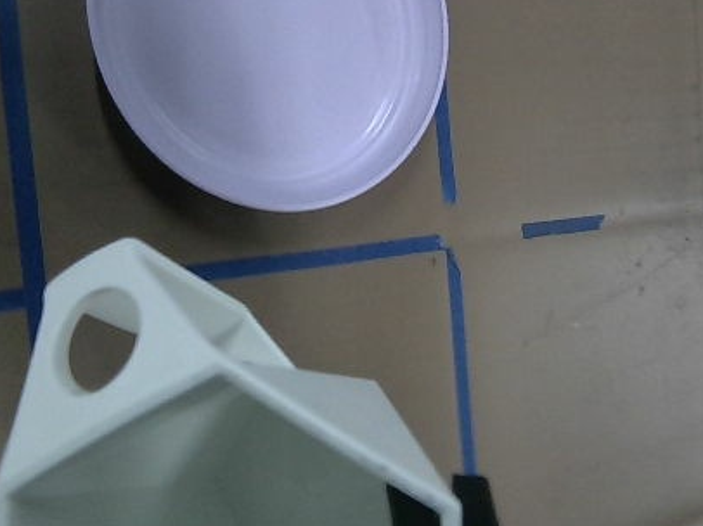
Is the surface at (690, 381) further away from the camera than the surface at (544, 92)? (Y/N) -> Y.
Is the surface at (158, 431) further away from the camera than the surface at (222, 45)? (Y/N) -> N.
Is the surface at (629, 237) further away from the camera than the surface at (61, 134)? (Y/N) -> Y.
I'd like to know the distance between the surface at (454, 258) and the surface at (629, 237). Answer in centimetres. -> 15.0 cm.
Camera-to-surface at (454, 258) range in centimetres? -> 49.6 cm.
